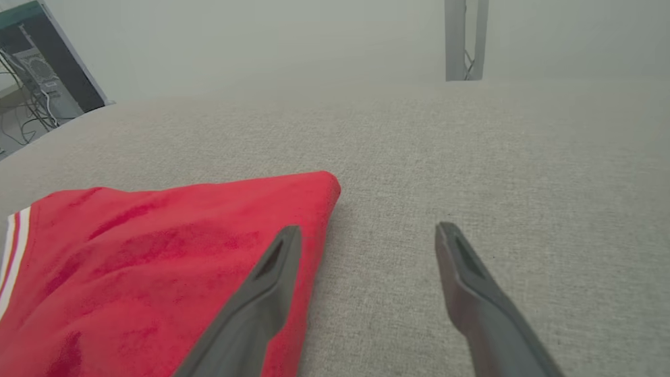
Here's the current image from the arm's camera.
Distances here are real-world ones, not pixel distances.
The spot at (445, 110) lies at a distance from the spot at (515, 110) of about 2 inches.
From the lens, the spot at (515, 110) is about 10 inches away.
The vector from the spot at (433, 307) to the spot at (154, 123) has a length of 16 inches.
From the lens, the spot at (172, 147) is about 13 inches away.
The camera's distance to the spot at (154, 123) comes out to 16 inches.
